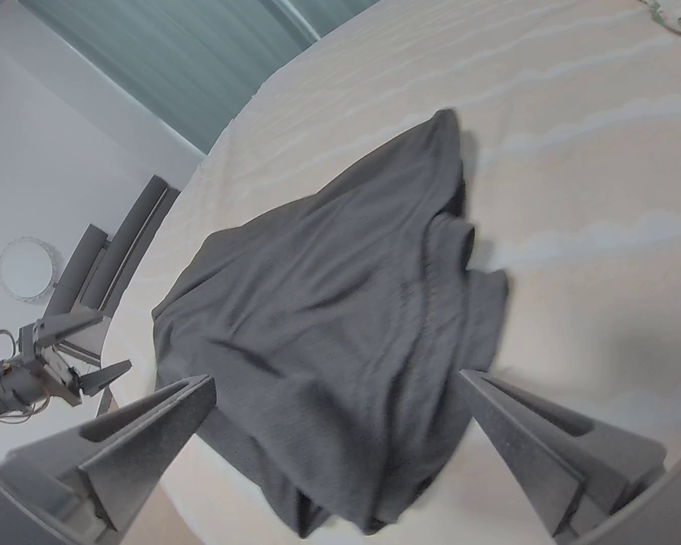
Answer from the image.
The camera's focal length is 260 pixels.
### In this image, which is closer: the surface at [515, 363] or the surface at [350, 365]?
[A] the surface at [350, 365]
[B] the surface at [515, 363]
B

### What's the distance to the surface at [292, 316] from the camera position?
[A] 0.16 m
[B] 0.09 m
A

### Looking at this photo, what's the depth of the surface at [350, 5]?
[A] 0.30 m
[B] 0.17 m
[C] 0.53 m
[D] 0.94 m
D

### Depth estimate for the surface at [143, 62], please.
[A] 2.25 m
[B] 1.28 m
B

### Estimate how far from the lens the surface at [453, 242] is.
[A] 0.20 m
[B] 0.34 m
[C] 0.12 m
C

